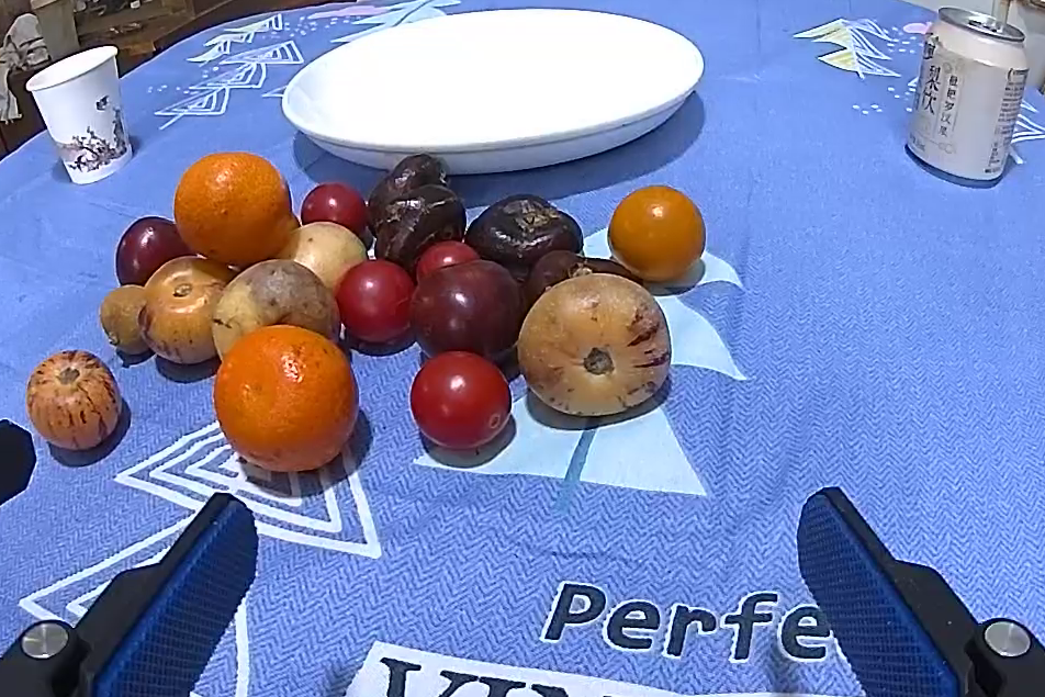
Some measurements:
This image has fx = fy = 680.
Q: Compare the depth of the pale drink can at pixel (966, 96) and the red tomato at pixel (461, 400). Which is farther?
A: pale drink can
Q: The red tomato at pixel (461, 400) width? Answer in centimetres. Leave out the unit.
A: 3.1
